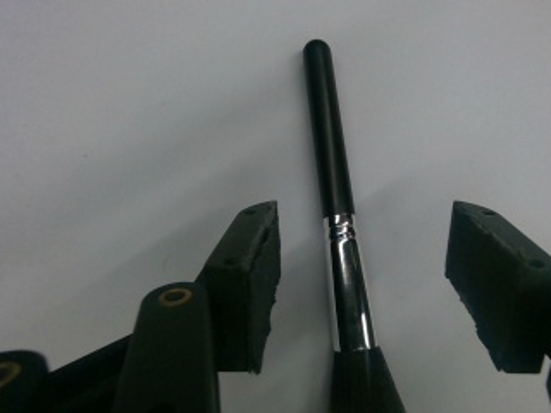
In reality, the black tube at (x=336, y=193) is 1.0 centimeters wide.
The black tube at (x=336, y=193) lies at roughly 13.6 centimeters from the camera.
